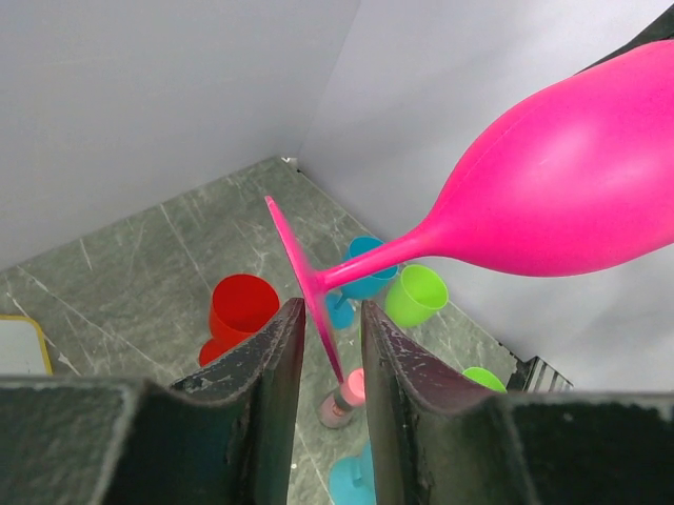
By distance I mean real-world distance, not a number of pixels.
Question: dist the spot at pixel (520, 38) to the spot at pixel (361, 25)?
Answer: 29.2 cm.

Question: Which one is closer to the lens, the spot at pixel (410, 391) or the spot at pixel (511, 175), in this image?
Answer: The spot at pixel (410, 391).

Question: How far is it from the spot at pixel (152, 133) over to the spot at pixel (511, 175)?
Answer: 59.9 cm.

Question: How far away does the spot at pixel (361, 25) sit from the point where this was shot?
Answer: 77.4 cm.

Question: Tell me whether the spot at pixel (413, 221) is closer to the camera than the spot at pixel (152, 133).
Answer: No.

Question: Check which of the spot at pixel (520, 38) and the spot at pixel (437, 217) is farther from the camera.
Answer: The spot at pixel (520, 38).

